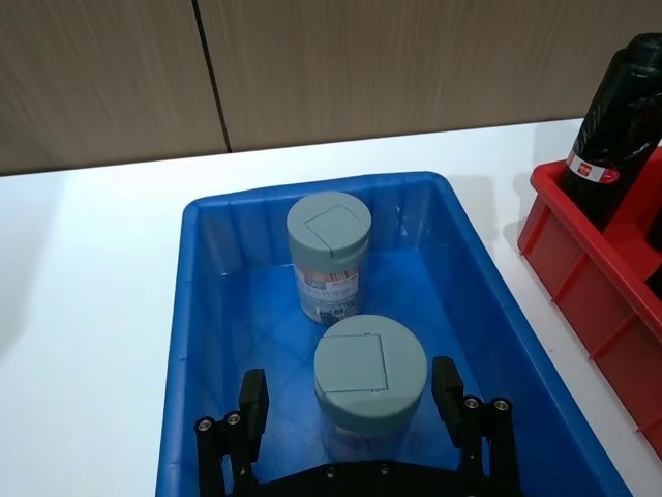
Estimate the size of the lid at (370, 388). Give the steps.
Physical size ≈ 4.9 cm
Endpoints: (370, 315), (370, 435)
Size in the image = 435 - 315 = 120 px
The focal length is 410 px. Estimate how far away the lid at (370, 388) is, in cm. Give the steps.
Distance from the camera = focal length · physical size / size in the image = 410 · 4.9 / 120 = 16.7 cm
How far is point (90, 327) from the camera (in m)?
0.279
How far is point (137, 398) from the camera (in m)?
0.248
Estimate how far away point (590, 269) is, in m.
0.252
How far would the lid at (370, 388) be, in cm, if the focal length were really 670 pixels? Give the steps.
Distance from the camera = focal length · physical size / size in the image = 670 · 4.9 / 120 = 27.4 cm
